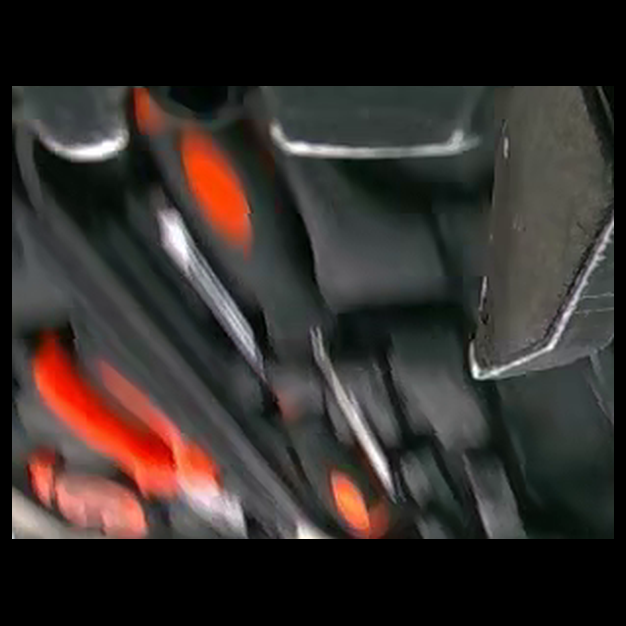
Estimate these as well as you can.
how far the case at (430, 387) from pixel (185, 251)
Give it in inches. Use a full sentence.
The real-world distance between the case at (430, 387) and pixel (185, 251) is approximately 3.4in.
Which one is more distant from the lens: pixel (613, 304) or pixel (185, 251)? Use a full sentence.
Checking pixel (613, 304) against pixel (185, 251), the farther from the camera turns out to be pixel (185, 251).
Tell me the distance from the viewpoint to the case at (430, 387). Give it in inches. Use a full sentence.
The estimated depth of the case at (430, 387) from the camera is 9.5in.
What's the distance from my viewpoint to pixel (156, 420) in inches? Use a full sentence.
The z-distance from the camera to pixel (156, 420) is 11.8in.
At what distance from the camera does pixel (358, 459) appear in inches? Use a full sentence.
Looking through the camera, pixel (358, 459) is about 11.5in away.
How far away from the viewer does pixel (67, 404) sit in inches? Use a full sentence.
Along the camera's viewing axis, pixel (67, 404) is 11.3in out.
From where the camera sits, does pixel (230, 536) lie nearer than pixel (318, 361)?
No.
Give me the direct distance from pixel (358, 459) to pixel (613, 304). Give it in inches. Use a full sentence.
The real-world distance between pixel (358, 459) and pixel (613, 304) is approximately 9.0in.
